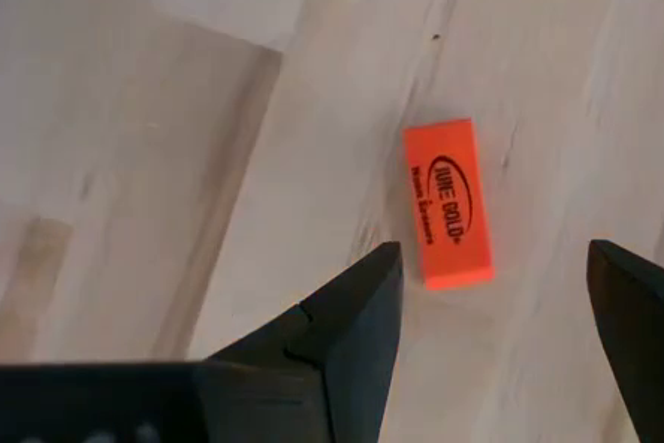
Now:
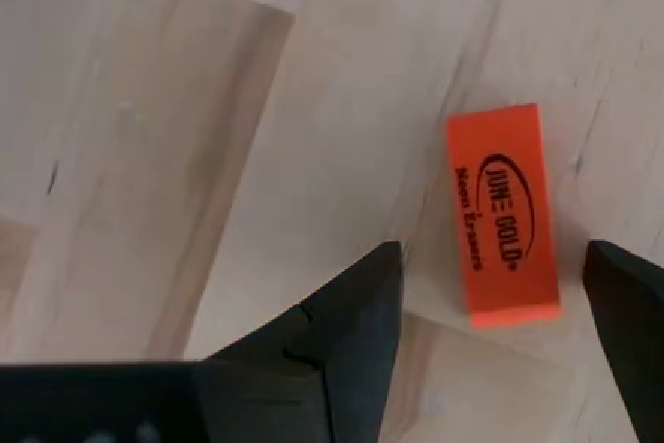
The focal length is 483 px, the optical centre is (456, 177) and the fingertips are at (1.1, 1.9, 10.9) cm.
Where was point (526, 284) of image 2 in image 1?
[467, 255]
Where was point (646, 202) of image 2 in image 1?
[557, 189]
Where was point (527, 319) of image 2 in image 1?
[468, 282]
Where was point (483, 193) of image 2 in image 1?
[433, 186]
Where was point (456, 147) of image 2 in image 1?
[411, 151]
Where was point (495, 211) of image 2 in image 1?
[442, 199]
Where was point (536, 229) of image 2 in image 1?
[473, 212]
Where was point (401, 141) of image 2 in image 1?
[369, 148]
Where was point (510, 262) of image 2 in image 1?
[454, 237]
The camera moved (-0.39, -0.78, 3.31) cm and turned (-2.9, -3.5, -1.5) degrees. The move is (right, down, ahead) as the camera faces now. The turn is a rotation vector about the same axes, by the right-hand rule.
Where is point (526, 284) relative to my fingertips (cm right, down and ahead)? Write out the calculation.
Same point in image 1: (467, 255)
Lens distortion: small
Corrected for the turn = (467, 255) rotated by (2.9, 3.5, 1.5) degrees = (495, 231)
Disparity in y = 231 - 284 = -53 px
Pixels from centre = 231 - 177 = 54 px
Depth = (focal length * move down - pixels from centre * move ahead) / disparity = (483 * (-0.78) - 54 * 3.31) / (-53) = (-376.74 - 178.74) / (-53) = -555.48 / (-53) = 10.5 cm
Right of the camera = (x - centre x) * depth / focal length = (526 - 456) * 10.5 / 483 = 1.5 cm
Down from the camera = (y - centre y) * depth / focal length = (284 - 177) * 10.5 / 483 = 2.3 cm
Offset = (right, down, depth) - fingertips = (1.5, 2.3, 10.5) - (1.1, 1.9, 10.9) = (0.4, 0.4, -0.4) cm
Would the fingertips close on that exact spot? yes
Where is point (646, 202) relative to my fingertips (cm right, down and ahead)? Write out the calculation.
Same point in image 1: (557, 189)
Lens distortion: small
Corrected for the turn = (557, 189) rotated by (2.9, 3.5, 1.5) degrees = (588, 168)
Disparity in x = 588 - 646 = -58 px
Pixels from centre = 588 - 456 = 132 px
Depth = (focal length * move right - pixels from centre * move ahead) / disparity = (483 * (-0.39) - 132 * 3.31) / (-58) = (-188.37 - 436.92) / (-58) = -625.29 / (-58) = 10.8 cm
Right of the camera = (x - centre x) * depth / focal length = (646 - 456) * 10.8 / 483 = 4.2 cm
Down from the camera = (y - centre y) * depth / focal length = (202 - 177) * 10.8 / 483 = 0.6 cm
Offset = (right, down, depth) - fingertips = (4.2, 0.6, 10.8) - (1.1, 1.9, 10.9) = (3.1, -1.3, -0.1) cm
Would the fingertips close on that exact spot? maybe
